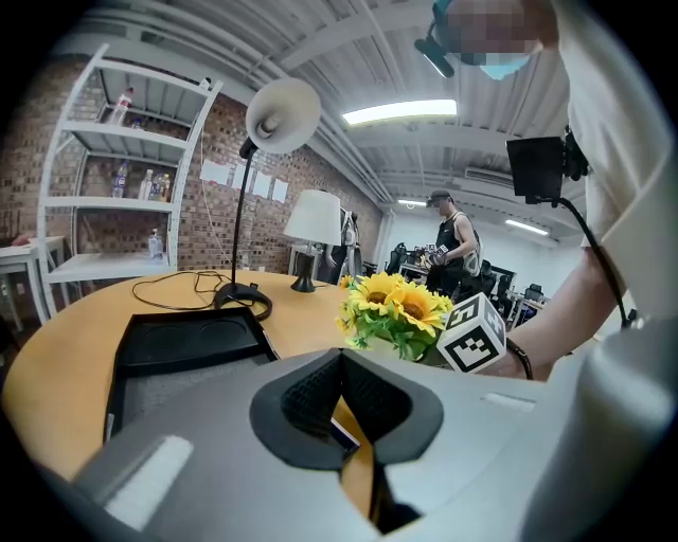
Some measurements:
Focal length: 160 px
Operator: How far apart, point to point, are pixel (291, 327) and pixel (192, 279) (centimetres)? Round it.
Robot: A string stretched from pixel (291, 327) to pixel (192, 279) would measure 41 centimeters.
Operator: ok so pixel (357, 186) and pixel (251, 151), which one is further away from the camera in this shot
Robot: Of pixel (357, 186) and pixel (251, 151), the more distant from the viewpoint is pixel (357, 186).
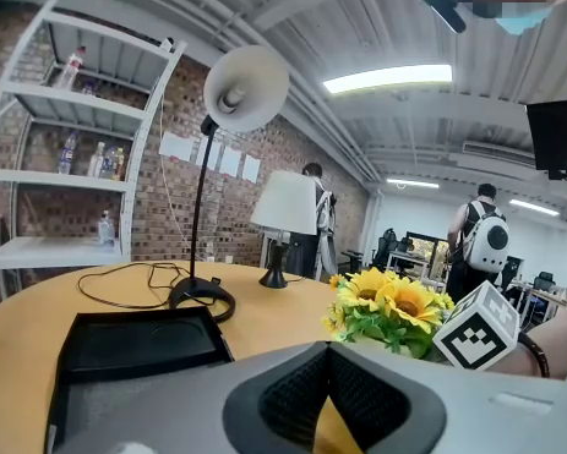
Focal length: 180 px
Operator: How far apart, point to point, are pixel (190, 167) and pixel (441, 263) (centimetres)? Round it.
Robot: A string stretched from pixel (190, 167) to pixel (441, 263) would measure 546 centimeters.
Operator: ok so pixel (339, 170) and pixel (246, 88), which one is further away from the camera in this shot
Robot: Of pixel (339, 170) and pixel (246, 88), the more distant from the viewpoint is pixel (339, 170).
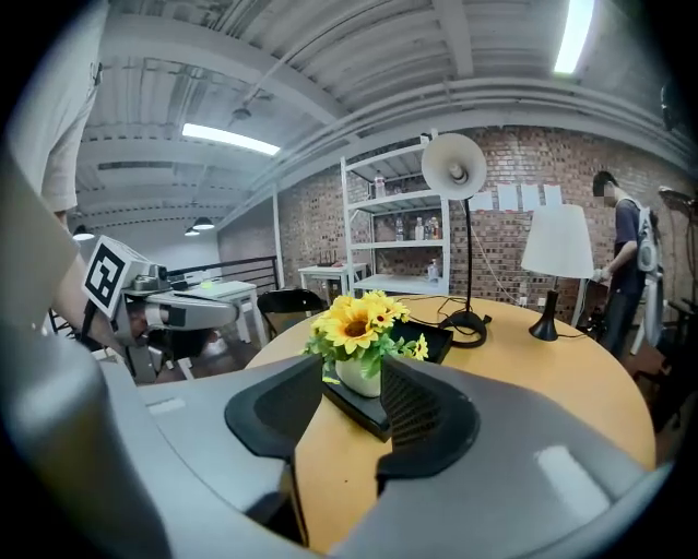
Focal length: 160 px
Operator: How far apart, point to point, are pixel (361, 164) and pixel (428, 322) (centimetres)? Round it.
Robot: A string stretched from pixel (361, 164) to pixel (428, 322) would measure 159 centimeters.
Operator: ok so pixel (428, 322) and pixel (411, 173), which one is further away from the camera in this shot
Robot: Of pixel (428, 322) and pixel (411, 173), the more distant from the viewpoint is pixel (411, 173).
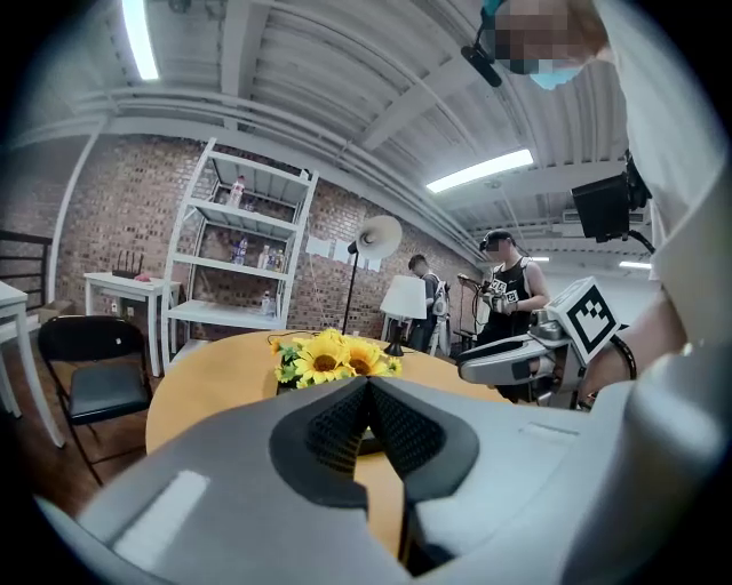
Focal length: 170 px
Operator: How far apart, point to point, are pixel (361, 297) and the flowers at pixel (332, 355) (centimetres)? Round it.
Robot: A string stretched from pixel (361, 297) to the flowers at pixel (332, 355) would measure 225 centimeters.
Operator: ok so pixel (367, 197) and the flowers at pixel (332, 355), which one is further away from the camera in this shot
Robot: Of pixel (367, 197) and the flowers at pixel (332, 355), the more distant from the viewpoint is pixel (367, 197).
